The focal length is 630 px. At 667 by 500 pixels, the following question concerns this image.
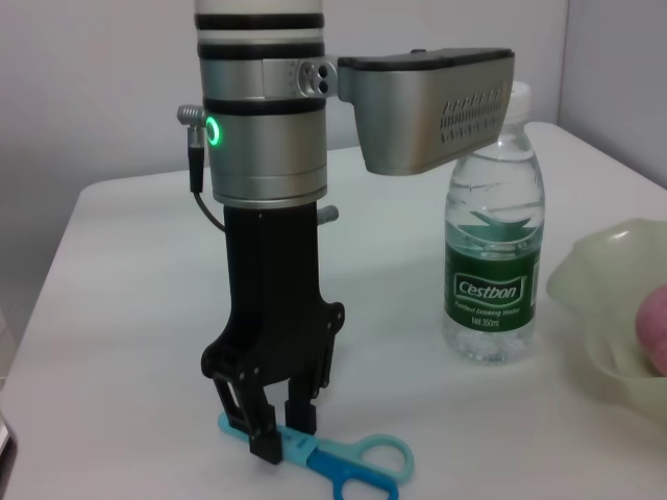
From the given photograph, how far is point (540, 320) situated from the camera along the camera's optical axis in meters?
0.46

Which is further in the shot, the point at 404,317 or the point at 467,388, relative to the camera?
the point at 404,317

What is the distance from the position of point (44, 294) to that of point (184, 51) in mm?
334

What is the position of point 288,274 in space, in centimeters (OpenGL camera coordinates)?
(-2.5, -1.1, -30.0)

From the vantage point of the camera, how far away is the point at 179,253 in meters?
0.59

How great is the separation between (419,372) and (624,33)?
1.565ft

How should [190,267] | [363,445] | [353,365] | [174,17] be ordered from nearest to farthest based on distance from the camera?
[363,445]
[353,365]
[190,267]
[174,17]

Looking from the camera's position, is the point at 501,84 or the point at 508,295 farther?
the point at 508,295

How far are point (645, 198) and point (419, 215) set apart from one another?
0.712 ft

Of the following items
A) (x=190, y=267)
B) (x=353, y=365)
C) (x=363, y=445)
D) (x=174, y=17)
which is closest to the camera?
(x=363, y=445)

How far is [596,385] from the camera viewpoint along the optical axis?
0.40 metres

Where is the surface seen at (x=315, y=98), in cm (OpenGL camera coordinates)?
(-1.1, 6.7, -27.5)

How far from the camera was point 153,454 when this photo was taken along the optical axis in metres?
0.37

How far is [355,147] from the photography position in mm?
806

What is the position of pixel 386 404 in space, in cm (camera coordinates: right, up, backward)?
(2.8, -9.5, -39.4)

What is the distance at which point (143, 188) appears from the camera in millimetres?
737

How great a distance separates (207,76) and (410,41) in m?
0.55

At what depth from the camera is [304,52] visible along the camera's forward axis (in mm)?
266

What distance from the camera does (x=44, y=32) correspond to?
686mm

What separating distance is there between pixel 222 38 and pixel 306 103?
4.3 cm

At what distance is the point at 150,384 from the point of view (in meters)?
0.43

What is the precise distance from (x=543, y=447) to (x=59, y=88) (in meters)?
0.63

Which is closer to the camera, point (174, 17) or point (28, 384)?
point (28, 384)
